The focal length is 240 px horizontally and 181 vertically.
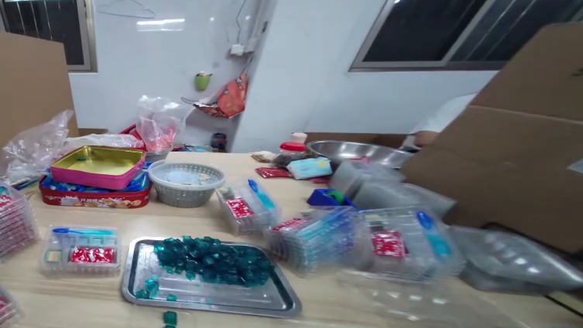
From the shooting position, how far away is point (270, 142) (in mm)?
2289

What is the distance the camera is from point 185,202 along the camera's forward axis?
683 mm

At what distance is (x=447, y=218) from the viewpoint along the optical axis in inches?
38.20

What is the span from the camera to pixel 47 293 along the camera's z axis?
10.35 inches

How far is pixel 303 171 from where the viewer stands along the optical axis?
111.7 centimetres

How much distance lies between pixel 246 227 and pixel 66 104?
1019 millimetres

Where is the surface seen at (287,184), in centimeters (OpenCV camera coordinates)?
(-0.3, 9.7, 106.7)

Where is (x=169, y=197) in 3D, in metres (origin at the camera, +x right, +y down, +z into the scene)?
(-0.292, 0.117, 0.658)

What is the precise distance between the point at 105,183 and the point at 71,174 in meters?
0.12

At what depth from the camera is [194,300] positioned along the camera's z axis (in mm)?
401

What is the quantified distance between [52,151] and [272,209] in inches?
26.77

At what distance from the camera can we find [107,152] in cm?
71.1

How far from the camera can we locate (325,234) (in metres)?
0.58

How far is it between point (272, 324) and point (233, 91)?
5.828ft

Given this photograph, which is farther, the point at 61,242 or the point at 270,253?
the point at 270,253

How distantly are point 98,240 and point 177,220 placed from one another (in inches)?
11.76

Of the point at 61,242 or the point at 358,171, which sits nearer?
the point at 61,242

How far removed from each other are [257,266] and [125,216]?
1.227 ft

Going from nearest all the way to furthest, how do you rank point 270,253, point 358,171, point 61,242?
1. point 61,242
2. point 270,253
3. point 358,171

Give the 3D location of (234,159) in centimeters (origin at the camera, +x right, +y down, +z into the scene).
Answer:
(-22.1, -3.9, 126.3)

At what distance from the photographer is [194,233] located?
2.009ft

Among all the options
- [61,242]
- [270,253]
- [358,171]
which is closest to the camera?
[61,242]
